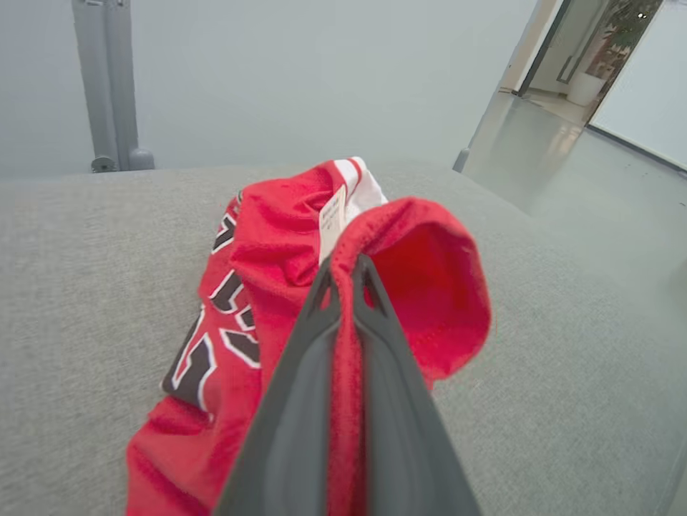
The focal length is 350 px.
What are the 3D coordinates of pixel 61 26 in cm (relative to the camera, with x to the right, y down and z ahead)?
(-39.0, -32.1, 44.2)

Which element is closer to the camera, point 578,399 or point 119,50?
point 578,399

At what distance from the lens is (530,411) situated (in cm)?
25.3

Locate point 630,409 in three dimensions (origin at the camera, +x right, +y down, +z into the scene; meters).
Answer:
(0.240, 0.127, 0.292)

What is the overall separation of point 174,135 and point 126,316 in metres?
0.540

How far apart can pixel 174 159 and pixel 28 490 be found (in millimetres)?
640

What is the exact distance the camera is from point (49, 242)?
23.9 cm

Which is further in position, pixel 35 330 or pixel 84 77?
pixel 84 77

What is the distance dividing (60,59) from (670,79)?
15.521 ft

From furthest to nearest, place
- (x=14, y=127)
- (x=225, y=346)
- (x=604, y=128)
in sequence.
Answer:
(x=604, y=128), (x=14, y=127), (x=225, y=346)

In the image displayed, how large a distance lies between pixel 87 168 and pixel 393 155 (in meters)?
0.744

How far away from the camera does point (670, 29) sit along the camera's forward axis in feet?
10.254

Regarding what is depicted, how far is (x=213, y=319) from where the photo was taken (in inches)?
7.50

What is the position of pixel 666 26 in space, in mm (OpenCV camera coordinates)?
(3107, -2221, 3153)

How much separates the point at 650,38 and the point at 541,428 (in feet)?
15.653

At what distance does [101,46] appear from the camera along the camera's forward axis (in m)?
0.486

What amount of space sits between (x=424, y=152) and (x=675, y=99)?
3836mm

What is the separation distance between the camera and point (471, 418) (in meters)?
0.231

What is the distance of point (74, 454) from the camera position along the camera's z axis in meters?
0.152

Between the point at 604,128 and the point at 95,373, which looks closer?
the point at 95,373

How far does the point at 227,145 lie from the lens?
71.2 centimetres

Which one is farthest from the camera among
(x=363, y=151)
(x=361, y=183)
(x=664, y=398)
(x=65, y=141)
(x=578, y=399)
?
(x=363, y=151)

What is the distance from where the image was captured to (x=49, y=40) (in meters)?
0.444
